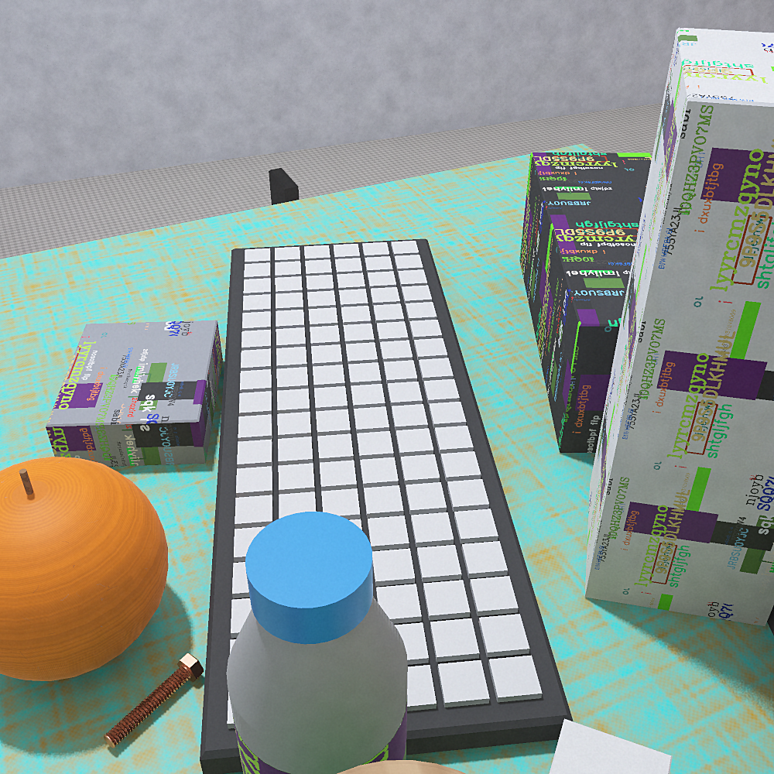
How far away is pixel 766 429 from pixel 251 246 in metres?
0.398

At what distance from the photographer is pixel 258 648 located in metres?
0.216

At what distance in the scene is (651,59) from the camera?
293.6 cm

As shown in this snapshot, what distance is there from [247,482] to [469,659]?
0.131m

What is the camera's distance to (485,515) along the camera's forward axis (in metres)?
0.386

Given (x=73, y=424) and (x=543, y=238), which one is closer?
(x=73, y=424)

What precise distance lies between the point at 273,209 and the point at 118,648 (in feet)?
1.329

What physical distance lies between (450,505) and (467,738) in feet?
0.357

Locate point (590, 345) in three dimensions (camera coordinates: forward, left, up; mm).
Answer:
(403, -92, 19)

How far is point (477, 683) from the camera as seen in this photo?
12.57 inches

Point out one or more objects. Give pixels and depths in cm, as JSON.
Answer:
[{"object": "box", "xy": [139, 394], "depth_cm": 43.6}]

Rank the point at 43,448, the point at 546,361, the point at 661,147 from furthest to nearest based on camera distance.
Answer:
the point at 546,361, the point at 43,448, the point at 661,147

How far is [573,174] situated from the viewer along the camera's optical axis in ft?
1.715

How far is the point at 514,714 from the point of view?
1.027 feet

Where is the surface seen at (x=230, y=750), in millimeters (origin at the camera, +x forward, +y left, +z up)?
(303, 53, -124)

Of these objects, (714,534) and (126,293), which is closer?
(714,534)

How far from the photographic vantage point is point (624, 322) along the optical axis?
352 mm

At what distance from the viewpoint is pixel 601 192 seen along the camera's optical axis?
0.504 m
